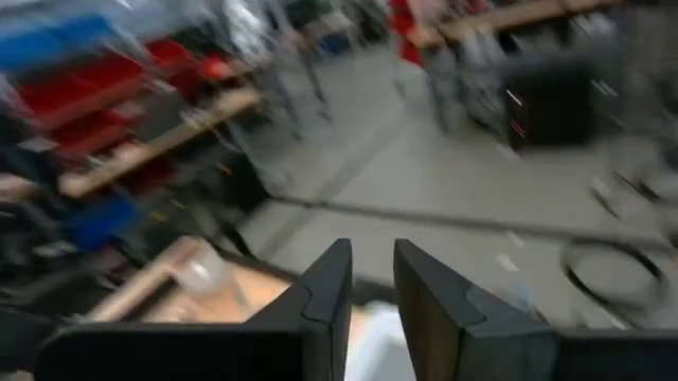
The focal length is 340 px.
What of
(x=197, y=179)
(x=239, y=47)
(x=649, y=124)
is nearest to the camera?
(x=649, y=124)

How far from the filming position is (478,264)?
167.6cm

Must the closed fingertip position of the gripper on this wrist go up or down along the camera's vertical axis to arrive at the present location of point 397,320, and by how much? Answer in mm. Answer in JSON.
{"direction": "down", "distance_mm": 162}

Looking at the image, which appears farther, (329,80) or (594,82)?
(329,80)

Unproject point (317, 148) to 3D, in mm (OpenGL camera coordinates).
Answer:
(-246, 474, -3706)

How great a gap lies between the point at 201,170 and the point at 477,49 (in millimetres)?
2249

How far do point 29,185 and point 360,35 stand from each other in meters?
4.21

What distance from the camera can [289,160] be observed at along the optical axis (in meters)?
3.72

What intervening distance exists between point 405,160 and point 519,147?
2.784 ft

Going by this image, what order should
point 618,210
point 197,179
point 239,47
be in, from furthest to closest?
point 239,47 > point 197,179 > point 618,210

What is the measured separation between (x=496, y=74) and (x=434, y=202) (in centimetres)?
99.1

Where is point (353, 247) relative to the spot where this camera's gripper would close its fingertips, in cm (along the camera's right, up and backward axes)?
(7.1, -31.9, -202.0)

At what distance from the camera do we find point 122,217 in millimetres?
2712

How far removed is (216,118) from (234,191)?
2.732 ft

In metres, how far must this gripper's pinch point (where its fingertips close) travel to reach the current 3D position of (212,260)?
0.72

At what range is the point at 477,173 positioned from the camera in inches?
91.23

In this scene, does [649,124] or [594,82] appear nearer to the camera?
[594,82]

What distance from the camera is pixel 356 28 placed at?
4851mm

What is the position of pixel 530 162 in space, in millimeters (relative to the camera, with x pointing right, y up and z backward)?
(1225, 195, -2198)

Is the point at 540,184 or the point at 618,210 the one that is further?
the point at 540,184

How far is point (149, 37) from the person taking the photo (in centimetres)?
361.6

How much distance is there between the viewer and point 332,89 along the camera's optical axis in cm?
527.4

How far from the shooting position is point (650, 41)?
6.878ft

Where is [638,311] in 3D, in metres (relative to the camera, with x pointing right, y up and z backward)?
(1.065, -0.426, -1.212)

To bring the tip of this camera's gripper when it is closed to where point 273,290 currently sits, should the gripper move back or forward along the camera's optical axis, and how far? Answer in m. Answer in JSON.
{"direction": "forward", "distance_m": 0.580}

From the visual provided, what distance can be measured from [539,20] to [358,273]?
1.96 metres

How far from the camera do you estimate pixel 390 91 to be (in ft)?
14.62
